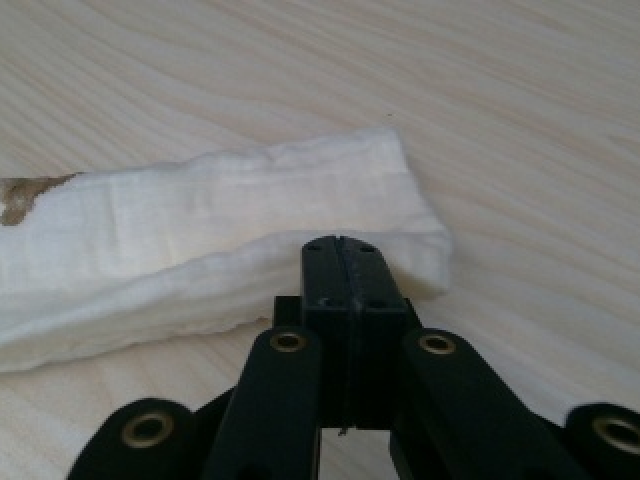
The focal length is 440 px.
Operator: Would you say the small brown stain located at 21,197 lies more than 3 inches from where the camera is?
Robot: Yes
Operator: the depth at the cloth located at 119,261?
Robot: 4.1 inches from the camera.
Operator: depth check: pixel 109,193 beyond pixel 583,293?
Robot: No
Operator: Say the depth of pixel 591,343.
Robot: 5.5 inches or so.
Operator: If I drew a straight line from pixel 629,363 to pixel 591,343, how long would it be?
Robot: I get 0.4 inches.
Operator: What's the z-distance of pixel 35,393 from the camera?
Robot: Its depth is about 4.9 inches.
